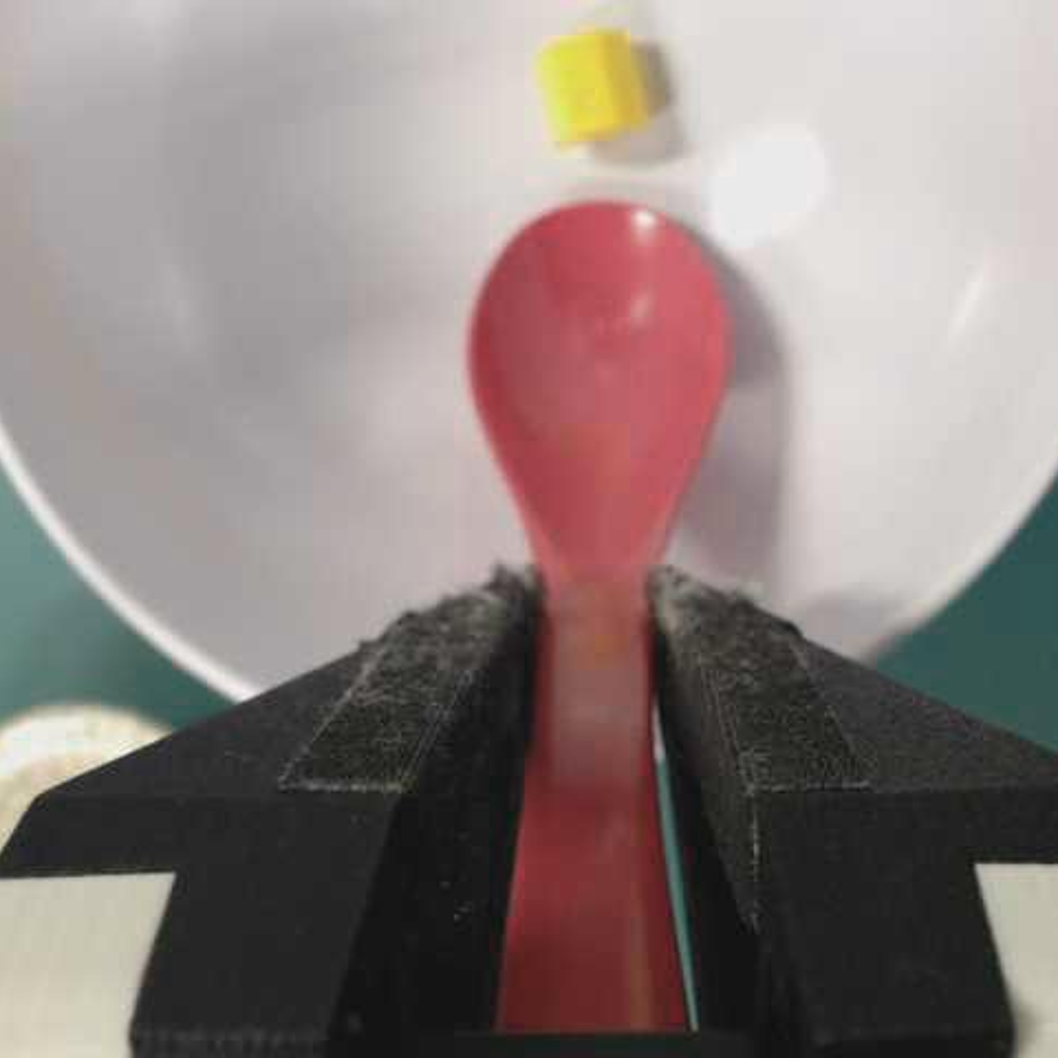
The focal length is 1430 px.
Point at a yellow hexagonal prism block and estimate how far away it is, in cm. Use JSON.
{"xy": [591, 84], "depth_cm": 21.5}
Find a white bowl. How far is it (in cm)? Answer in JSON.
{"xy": [258, 331], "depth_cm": 21.9}
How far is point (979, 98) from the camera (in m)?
0.191
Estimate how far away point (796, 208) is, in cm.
22.1
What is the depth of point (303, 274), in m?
0.224
